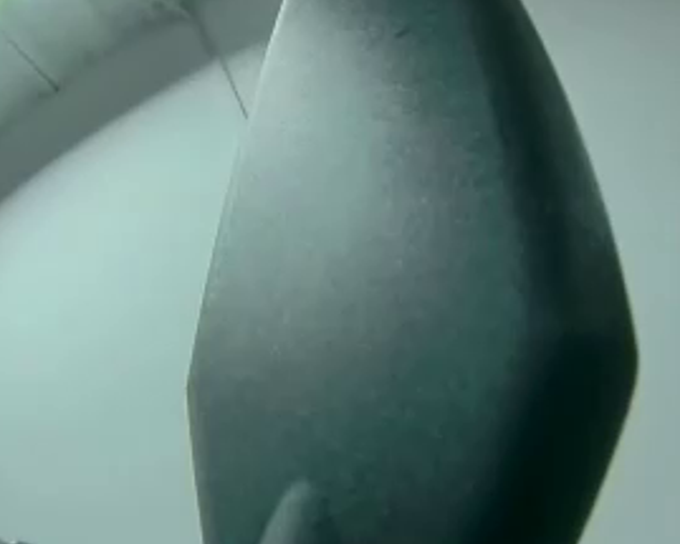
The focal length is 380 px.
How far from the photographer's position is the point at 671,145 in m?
0.763

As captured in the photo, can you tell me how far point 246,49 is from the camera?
105.9cm

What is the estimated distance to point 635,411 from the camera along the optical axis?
1.869ft

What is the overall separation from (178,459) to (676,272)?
3.603ft

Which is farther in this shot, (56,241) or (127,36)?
(127,36)

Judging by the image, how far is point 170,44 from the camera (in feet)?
3.780

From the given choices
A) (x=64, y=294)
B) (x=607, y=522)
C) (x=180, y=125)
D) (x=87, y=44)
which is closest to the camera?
(x=607, y=522)

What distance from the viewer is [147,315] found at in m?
0.793

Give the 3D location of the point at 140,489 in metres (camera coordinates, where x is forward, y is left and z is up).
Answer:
(0.646, 0.415, -0.432)

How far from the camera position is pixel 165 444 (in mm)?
678

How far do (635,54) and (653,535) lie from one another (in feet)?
3.980

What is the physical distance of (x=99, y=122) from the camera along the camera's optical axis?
107.3 cm

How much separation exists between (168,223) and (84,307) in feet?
0.962

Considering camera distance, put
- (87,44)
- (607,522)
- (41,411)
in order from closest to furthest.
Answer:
(607,522) < (41,411) < (87,44)

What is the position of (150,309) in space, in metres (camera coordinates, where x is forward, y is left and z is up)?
(0.797, 0.423, -0.075)

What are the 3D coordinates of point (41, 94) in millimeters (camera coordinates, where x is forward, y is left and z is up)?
(1214, 1122, 717)

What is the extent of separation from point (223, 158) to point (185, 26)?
670 mm

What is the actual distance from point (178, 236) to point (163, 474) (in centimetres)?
52.3

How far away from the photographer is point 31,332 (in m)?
0.839

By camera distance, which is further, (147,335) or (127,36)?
(127,36)

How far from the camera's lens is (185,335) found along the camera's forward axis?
0.760m

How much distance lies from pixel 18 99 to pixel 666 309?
208.2 cm

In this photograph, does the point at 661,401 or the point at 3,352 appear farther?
the point at 3,352
